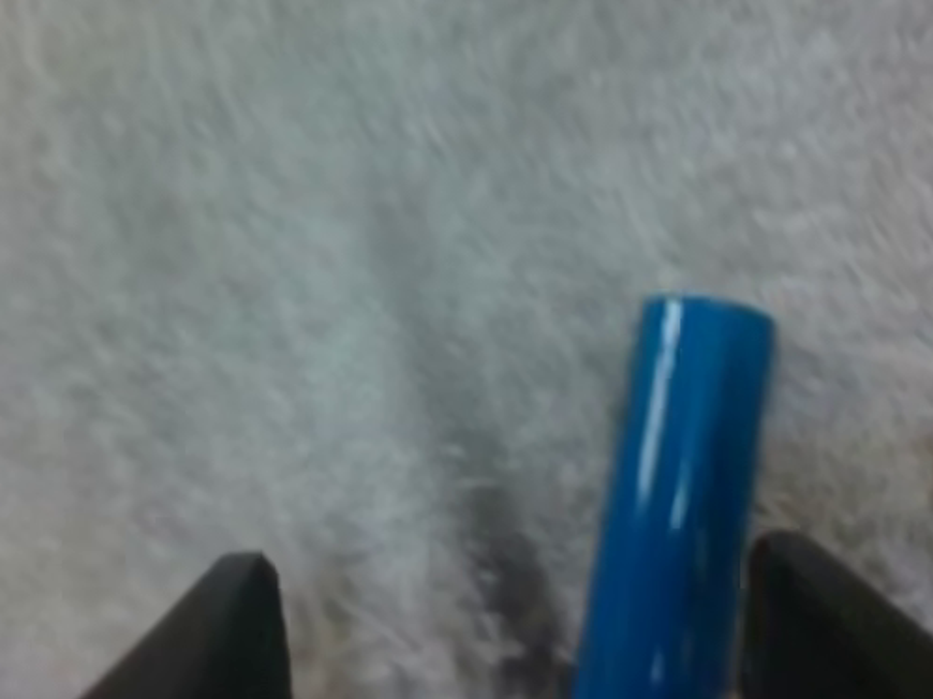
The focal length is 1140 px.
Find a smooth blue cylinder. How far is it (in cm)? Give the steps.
Position in the image: (658, 624)
Edges: (608, 497), (745, 516)
Span in the image = sqrt((745 - 608)^2 + (516 - 497)^2) = 138 px
Physical span ≈ 1.7 cm
Distance from the camera = focal length * physical span / span in the image = 1140 * 1.7 / 138 = 14.0 cm
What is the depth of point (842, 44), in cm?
16.7
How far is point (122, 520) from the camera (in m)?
0.178
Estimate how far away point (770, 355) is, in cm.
15.0
